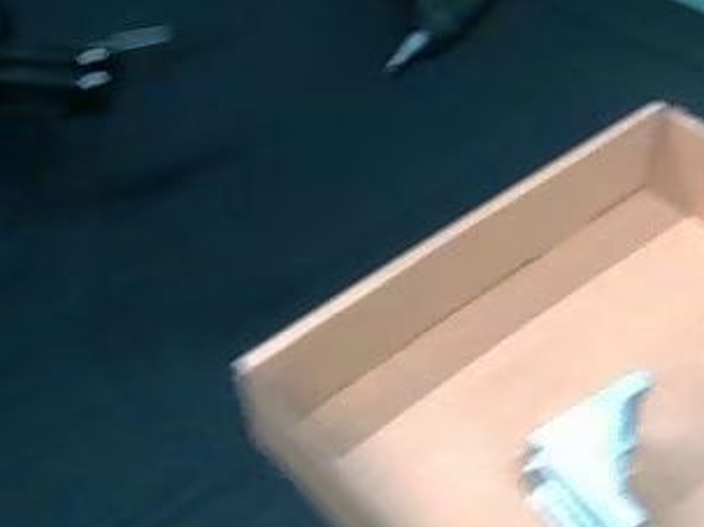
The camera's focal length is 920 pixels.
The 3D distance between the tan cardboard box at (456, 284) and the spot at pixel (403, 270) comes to 3 centimeters.
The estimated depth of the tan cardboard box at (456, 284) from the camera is 34 centimeters.
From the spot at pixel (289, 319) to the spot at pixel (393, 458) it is 7 centimeters.
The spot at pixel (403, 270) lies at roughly 31 centimeters from the camera.
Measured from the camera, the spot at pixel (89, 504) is 30 centimeters away.
